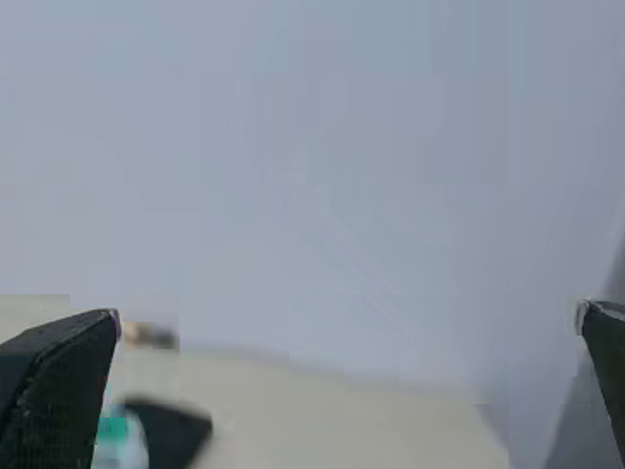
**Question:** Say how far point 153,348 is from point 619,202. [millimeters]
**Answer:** 481 mm

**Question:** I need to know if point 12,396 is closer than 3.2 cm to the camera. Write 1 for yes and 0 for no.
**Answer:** 0

